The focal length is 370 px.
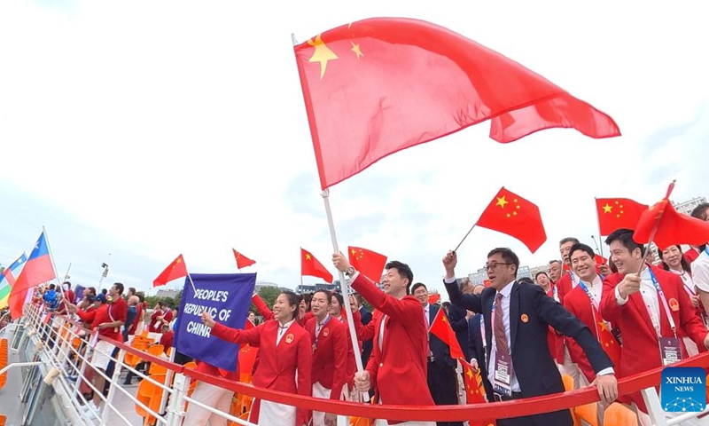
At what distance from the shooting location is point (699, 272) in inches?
99.2

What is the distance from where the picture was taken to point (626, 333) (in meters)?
2.63

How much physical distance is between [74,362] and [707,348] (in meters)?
8.78

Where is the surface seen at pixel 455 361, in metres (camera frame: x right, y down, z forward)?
(1.24, 1.82, 4.54)

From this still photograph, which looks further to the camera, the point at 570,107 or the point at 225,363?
the point at 225,363

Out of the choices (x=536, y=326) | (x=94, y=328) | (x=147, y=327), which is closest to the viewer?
(x=536, y=326)

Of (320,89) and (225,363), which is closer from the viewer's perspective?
(320,89)

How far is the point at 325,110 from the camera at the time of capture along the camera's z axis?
2.61m

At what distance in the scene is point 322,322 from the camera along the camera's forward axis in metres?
4.48

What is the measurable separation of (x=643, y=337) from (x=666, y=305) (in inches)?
10.7

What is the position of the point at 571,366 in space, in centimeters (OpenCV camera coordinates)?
(213, 151, 365)

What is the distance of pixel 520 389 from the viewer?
2422mm

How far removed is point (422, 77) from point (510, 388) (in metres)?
2.13

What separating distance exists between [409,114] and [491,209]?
56.2 inches

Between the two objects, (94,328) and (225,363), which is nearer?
(225,363)

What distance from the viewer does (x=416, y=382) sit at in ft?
8.70

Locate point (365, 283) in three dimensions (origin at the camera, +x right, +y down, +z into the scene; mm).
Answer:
(73, 463, 2436)

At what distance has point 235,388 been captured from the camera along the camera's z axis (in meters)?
2.21

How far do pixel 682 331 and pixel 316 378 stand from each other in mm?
3476

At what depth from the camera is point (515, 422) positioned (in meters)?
2.39

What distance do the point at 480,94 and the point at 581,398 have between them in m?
1.58

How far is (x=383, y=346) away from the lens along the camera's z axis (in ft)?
9.46

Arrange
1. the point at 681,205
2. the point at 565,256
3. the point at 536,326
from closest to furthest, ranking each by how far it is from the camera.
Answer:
the point at 536,326
the point at 565,256
the point at 681,205
